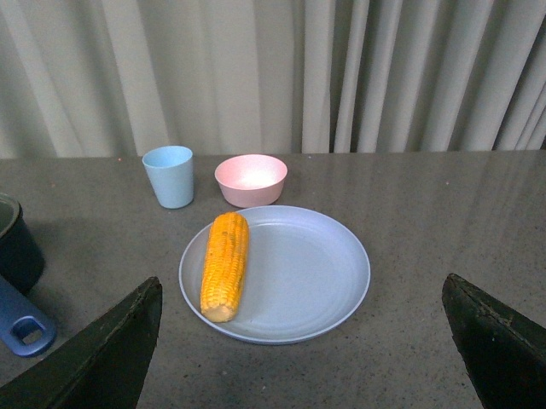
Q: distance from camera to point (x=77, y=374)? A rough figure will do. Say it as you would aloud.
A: six centimetres
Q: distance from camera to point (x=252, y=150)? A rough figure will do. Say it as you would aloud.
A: seventy-two centimetres
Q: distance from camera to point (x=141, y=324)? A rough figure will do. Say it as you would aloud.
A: eight centimetres
